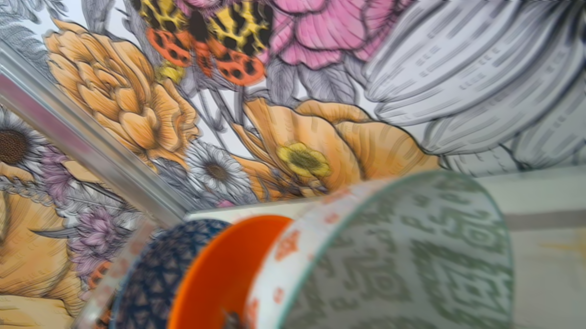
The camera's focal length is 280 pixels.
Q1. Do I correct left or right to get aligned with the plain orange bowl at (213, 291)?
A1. left

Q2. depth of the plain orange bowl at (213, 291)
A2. 13.4 cm

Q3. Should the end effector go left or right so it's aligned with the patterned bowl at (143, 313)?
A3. left

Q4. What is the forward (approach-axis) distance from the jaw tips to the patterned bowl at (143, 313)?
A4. 4.4 cm

